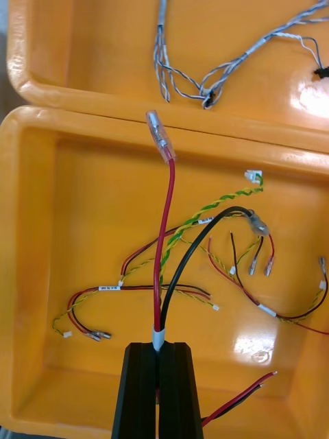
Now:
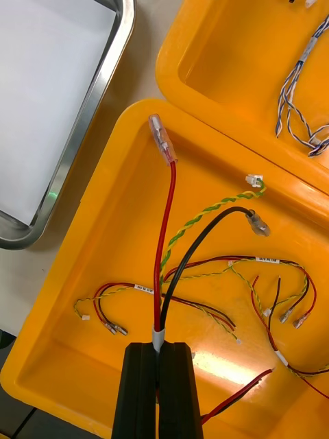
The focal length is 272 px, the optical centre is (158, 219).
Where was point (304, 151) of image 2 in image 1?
[199, 105]
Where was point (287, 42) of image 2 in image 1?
[141, 14]
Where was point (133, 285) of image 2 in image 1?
[97, 288]
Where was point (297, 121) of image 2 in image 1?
[181, 80]
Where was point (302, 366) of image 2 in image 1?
[291, 311]
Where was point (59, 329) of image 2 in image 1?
[49, 354]
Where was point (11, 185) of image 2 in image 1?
out of view
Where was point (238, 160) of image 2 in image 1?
[117, 133]
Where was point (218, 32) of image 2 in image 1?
[77, 29]
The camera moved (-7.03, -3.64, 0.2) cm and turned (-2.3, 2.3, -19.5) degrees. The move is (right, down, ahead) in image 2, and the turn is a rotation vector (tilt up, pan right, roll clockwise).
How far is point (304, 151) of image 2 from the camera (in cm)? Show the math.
Same point in image 1: (199, 105)
Lens distortion: small
With the camera's turn undone = (199, 105) rotated by (2.3, -2.3, 19.5) degrees = (226, 112)
Shift in x = 226 - 304 = -78 px
Pixels from centre = 226 - 158 = 68 px
Depth = (focal length * move right - pixels from centre * move ahead) / shift = (272 * (-7.03) - 68 * 0.2) / (-78) = (-1912.16 - 13.6) / (-78) = -1925.76 / (-78) = 24.7 cm
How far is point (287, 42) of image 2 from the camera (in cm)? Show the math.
Same point in image 1: (141, 14)
Lens distortion: too large to triangulate
Depth by eye ≈ 22.7 cm
